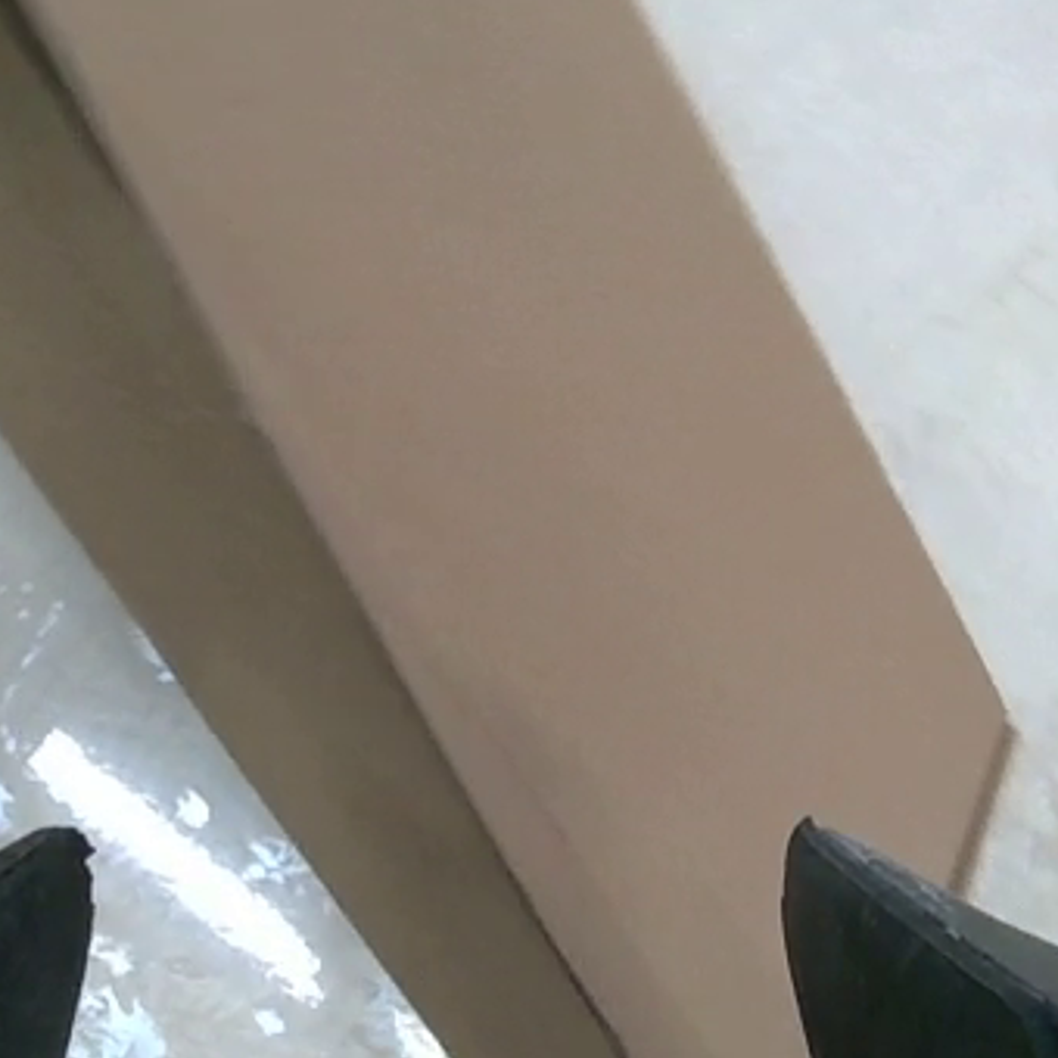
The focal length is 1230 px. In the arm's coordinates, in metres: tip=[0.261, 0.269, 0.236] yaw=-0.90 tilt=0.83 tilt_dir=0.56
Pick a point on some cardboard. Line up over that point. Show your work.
Cardboard: pixel (443, 210)
Spot straight below the gripper: (396, 791)
Gap right in the image ~ 0.009 m
Gap up in the image ~ 0.104 m
Image right, in the arm's axes = (cos(yaw), sin(yaw)) = (cos(-0.90), sin(-0.90)) = (0.622, -0.783)
Image up, in the arm's axes = (-sin(yaw), cos(yaw)) = (0.783, 0.622)
Move = gap right * image right + gap up * image up = 0.009 * (0.622, -0.783) + 0.104 * (0.783, 0.622) = (0.087, 0.058) m
Target = tip + move = (0.261, 0.269) + (0.087, 0.058) = (0.348, 0.327) m
Distance to move = sqrt(0.087**2 + 0.058**2) = 0.105 m
Lined up already (within 0.02 m)? 0.105 >= 0.02, so no
